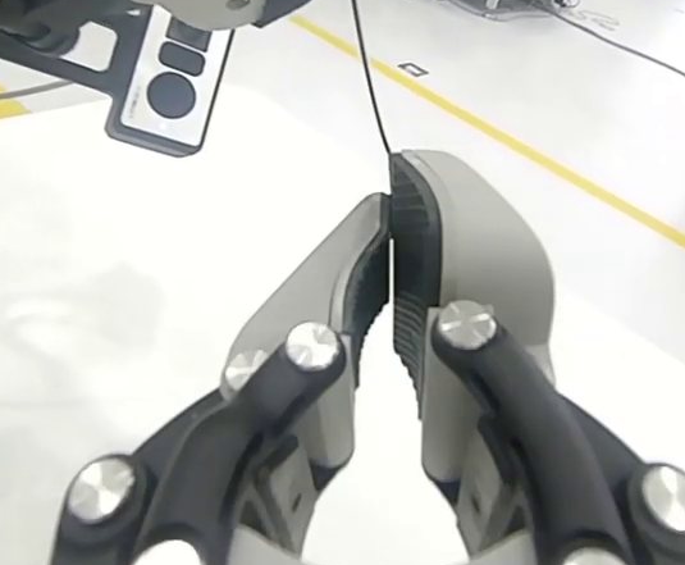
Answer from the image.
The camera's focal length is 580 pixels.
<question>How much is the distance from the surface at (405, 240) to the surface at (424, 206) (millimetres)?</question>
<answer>9 mm</answer>
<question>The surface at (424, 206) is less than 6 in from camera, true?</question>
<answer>Yes</answer>
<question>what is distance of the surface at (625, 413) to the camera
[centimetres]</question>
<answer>37 cm</answer>
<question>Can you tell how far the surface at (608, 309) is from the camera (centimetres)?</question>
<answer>160 cm</answer>
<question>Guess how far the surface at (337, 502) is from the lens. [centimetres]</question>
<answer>29 cm</answer>
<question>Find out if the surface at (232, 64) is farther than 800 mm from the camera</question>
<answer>Yes</answer>
